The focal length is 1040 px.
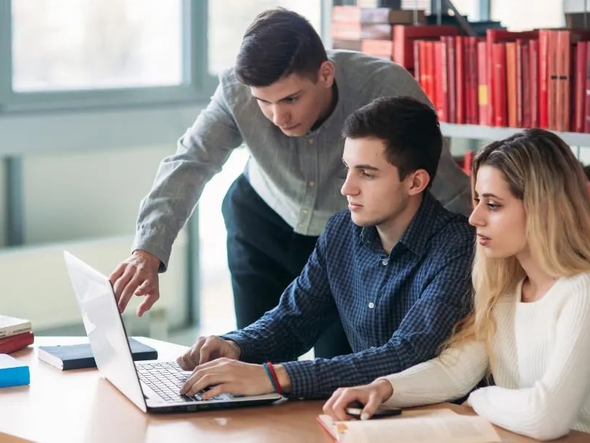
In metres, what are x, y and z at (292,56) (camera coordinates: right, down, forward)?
(-0.01, -0.35, 2.19)

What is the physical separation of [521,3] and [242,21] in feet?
3.97

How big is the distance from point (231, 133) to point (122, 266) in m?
0.56

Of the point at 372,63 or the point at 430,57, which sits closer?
the point at 372,63

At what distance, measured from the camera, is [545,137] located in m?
1.85

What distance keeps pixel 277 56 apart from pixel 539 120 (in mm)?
1102

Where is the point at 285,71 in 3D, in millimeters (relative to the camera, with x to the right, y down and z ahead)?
(-21, -313, 2178)

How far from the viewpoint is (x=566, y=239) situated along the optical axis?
1.77m

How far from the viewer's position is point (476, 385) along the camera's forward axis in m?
1.86

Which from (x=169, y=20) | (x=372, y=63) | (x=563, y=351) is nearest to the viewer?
(x=563, y=351)

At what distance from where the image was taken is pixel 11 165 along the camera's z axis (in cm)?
382

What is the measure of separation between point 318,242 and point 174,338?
2.30m

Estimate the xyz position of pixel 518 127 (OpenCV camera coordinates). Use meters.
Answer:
(0.65, -0.27, 3.04)

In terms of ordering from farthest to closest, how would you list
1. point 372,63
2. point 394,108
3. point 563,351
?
point 372,63 → point 394,108 → point 563,351

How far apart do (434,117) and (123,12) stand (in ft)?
7.86

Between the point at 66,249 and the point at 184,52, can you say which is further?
the point at 184,52

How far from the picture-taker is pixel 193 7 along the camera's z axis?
14.4 ft

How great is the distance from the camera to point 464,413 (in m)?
1.73

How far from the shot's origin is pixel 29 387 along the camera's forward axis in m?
1.85

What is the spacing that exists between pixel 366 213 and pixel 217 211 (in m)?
2.70

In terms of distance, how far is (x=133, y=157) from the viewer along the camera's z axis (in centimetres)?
427

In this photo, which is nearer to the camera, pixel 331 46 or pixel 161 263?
pixel 161 263

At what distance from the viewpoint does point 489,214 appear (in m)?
1.84
